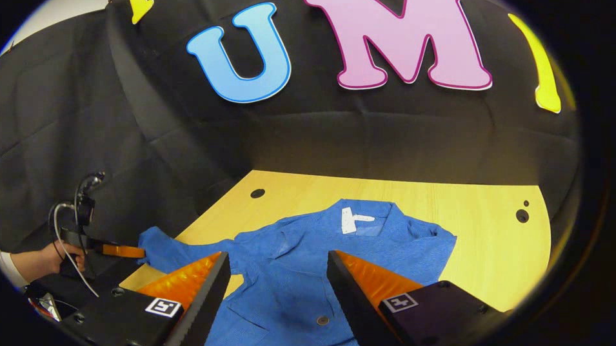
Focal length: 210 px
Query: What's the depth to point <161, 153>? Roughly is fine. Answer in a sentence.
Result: Point <161, 153> is at a depth of 28 in.
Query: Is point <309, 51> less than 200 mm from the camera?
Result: No.
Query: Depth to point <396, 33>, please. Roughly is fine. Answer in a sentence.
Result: The depth of point <396, 33> is 12 in.
